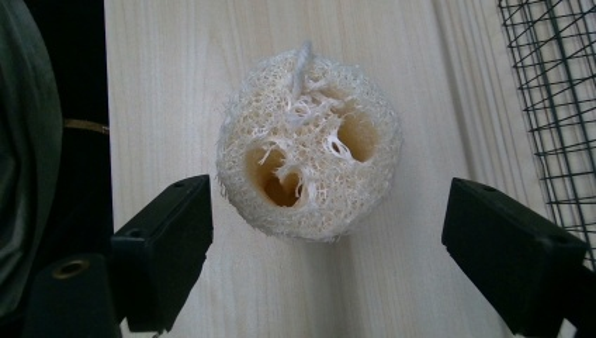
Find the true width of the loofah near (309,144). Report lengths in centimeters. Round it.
6 centimeters
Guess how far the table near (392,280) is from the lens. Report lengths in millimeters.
167 millimeters
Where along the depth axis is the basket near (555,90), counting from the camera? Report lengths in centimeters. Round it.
18 centimeters
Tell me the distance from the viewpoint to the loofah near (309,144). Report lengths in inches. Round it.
4 inches
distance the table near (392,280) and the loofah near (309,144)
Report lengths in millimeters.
109 millimeters
